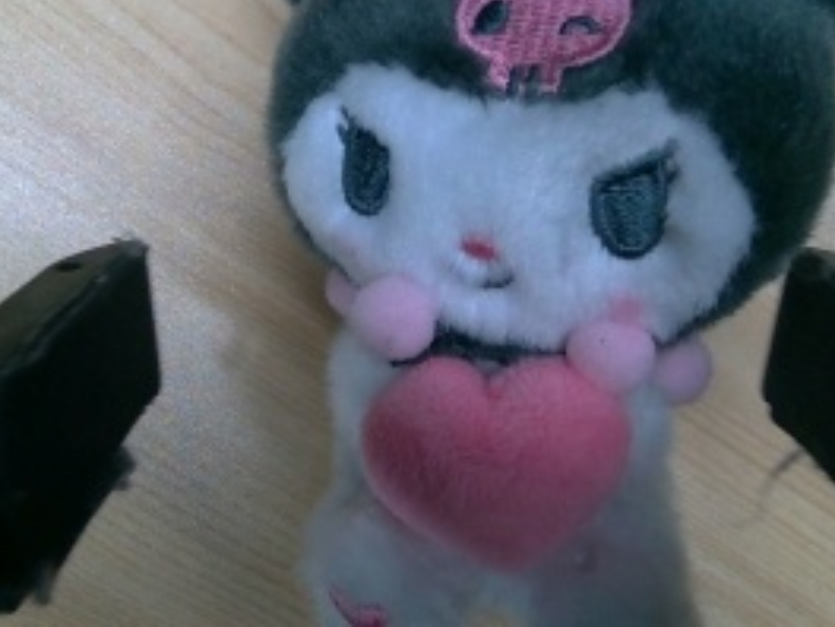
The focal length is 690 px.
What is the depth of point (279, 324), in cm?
12.6
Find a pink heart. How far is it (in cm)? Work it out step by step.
Location: (498, 451)
Endpoints: (397, 381), (590, 514)
Span in the image = √((590 − 397)² + (514 − 381)²) = 234 px
Physical span ≈ 2.6 cm
Distance = focal length × physical span ÷ span in the image = 690 × 2.6 ÷ 234 = 7.7 cm
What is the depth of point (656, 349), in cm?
8.6
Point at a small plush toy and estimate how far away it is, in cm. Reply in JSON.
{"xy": [558, 112], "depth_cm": 7.3}
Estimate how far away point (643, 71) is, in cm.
7.2
